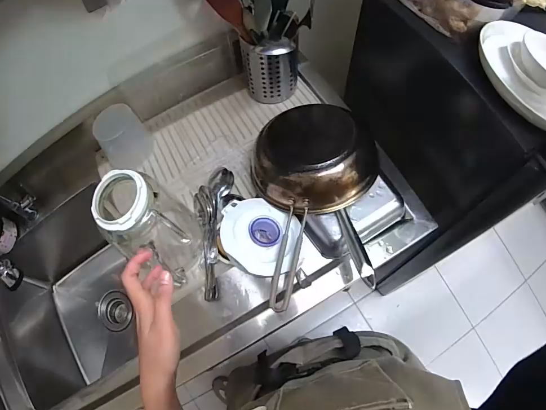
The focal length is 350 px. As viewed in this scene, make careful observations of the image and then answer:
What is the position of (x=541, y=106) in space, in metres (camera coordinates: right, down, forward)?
(0.379, -0.162, 0.376)

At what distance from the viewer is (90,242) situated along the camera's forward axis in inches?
35.16

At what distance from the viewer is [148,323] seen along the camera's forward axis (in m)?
0.31

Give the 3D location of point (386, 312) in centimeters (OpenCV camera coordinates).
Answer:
(47.4, 45.0, 134.9)

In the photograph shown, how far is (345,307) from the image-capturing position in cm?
135.8

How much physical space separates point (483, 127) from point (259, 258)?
0.53 m

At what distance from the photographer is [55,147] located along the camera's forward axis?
0.75m

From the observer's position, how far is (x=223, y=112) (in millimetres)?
769

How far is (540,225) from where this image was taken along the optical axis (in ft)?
4.59

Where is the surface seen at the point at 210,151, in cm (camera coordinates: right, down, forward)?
(-13.4, -11.4, 72.4)

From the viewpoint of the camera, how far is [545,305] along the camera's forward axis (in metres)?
1.25

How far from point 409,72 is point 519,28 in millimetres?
284

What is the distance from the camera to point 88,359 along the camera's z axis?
33.69 inches

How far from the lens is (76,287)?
3.053ft
